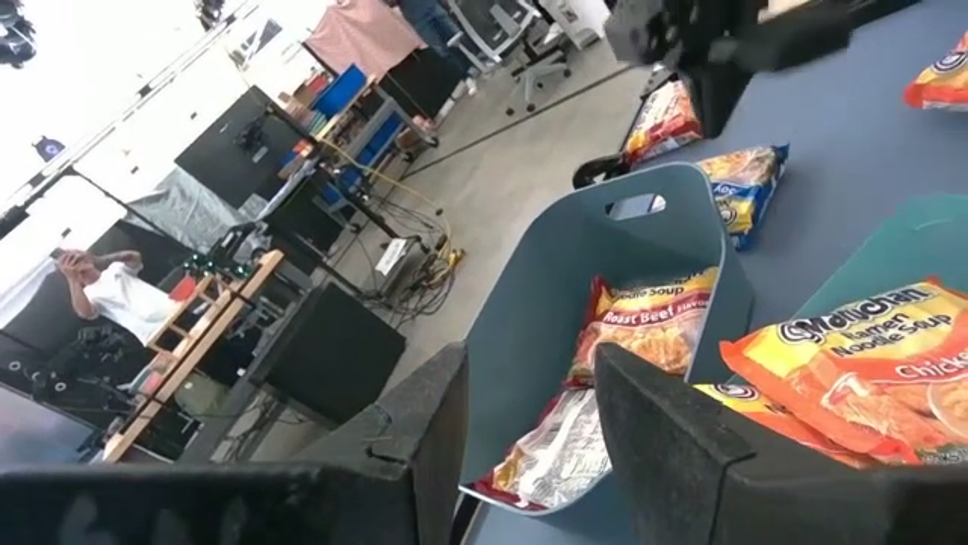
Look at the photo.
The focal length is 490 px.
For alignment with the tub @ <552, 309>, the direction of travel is right.
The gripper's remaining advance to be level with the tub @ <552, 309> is 336 mm.
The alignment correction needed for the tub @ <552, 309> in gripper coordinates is 50 mm to the right and 135 mm down.
